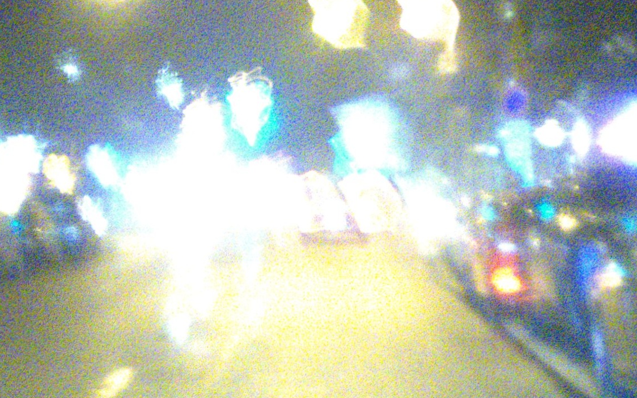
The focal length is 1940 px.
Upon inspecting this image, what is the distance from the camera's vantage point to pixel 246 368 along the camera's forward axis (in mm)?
15692

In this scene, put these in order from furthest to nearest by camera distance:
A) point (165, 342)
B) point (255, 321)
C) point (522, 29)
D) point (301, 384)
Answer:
point (522, 29) > point (255, 321) > point (165, 342) > point (301, 384)

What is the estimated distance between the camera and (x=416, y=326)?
69.9 feet

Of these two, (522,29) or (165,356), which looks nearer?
(165,356)

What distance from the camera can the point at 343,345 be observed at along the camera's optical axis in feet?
60.9

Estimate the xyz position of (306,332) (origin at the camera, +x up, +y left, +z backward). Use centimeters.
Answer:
(-135, 12, -1986)

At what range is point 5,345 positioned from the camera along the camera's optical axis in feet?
59.1

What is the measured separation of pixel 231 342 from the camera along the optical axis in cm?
1781

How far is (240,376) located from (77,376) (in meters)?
1.27

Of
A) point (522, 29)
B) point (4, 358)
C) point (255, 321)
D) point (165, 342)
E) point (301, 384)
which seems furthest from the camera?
point (522, 29)

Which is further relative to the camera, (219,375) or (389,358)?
(389,358)

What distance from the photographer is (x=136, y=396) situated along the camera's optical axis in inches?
545

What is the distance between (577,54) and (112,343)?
55.4 feet

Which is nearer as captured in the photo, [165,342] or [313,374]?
[313,374]

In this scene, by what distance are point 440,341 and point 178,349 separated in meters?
2.64

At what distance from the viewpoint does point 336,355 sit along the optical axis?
17.2 metres

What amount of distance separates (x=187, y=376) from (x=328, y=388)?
1.48m

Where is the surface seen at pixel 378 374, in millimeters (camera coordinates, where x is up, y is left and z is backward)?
(-1416, -486, -15747)

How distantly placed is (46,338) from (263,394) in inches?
217

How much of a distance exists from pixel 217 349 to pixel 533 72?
1638cm

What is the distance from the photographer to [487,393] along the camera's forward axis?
1448 centimetres

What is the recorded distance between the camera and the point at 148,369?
15.7 m

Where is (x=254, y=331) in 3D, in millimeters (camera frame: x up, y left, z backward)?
(-1327, 649, -19566)
